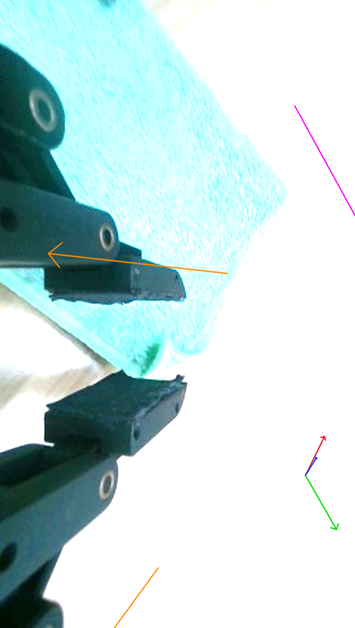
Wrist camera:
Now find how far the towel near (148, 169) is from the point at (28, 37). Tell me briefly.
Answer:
Somewhere around 5.1 centimeters.
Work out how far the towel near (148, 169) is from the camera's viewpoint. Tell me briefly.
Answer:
Depth: 12.2 centimeters.
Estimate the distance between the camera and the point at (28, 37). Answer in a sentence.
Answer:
The depth is 9.8 centimeters.
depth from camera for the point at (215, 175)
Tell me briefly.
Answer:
15.2 centimeters or so.
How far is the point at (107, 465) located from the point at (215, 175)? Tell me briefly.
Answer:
Best guess: 13.2 centimeters.
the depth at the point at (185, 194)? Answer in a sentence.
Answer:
The depth is 13.7 centimeters.
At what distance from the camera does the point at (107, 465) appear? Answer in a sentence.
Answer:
The depth is 6.9 centimeters.
